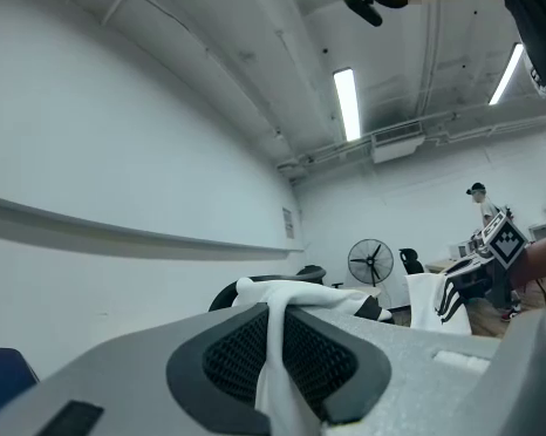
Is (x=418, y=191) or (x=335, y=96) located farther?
(x=418, y=191)

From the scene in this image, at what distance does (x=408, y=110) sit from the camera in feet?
8.173

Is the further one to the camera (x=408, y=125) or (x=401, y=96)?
(x=408, y=125)

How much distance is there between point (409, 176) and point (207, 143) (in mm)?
3786

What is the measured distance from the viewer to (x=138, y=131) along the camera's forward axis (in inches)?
41.26

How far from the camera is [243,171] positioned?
7.463 ft

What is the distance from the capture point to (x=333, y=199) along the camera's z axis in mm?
3721

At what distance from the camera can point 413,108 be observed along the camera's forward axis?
2.431 meters

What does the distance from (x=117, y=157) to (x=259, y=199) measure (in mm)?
1803

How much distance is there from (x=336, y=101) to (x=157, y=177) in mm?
2604

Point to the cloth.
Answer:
[278, 362]

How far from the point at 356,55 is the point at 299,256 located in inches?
137.04

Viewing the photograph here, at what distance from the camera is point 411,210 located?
298.5 centimetres

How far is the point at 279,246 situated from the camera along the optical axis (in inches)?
107.30

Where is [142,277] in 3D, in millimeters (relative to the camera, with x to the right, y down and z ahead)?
(-903, 416, 1038)

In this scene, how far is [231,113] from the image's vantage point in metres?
2.104

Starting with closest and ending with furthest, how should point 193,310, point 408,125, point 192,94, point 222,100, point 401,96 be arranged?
point 193,310, point 192,94, point 222,100, point 401,96, point 408,125

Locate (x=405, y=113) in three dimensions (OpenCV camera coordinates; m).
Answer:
(2.512, -1.968, 2.549)
